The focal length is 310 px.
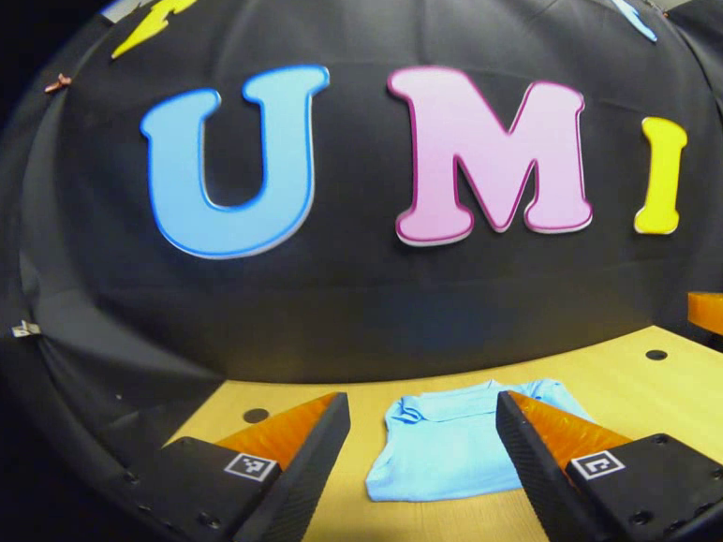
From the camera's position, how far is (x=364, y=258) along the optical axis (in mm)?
442

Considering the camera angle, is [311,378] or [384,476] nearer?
[384,476]

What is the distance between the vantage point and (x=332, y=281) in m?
0.46

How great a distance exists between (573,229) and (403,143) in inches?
12.64

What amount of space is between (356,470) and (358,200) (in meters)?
0.43

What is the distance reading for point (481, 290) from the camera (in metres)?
0.46

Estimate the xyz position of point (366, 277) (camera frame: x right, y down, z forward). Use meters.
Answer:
(0.007, 0.011, 0.453)

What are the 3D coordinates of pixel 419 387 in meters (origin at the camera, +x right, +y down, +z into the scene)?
(0.100, 0.254, 0.536)

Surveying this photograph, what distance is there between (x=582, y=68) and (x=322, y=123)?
1.665 feet

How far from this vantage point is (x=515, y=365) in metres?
0.54

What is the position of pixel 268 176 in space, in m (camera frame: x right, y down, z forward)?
(-0.138, -0.148, 0.399)

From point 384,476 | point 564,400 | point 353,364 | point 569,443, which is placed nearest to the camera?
point 569,443

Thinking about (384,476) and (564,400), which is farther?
(564,400)

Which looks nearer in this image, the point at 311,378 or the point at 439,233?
the point at 439,233

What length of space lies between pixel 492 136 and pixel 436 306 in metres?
0.32

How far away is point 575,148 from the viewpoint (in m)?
0.37

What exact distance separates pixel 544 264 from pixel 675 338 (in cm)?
48.8

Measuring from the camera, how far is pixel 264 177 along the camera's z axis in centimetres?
40.0

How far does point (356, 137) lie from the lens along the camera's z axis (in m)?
0.39

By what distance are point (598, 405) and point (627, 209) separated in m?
0.42

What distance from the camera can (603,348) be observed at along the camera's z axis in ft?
1.62

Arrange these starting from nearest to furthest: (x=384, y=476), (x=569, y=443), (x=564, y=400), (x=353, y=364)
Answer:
1. (x=569, y=443)
2. (x=384, y=476)
3. (x=564, y=400)
4. (x=353, y=364)

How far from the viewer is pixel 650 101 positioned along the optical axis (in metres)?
0.32
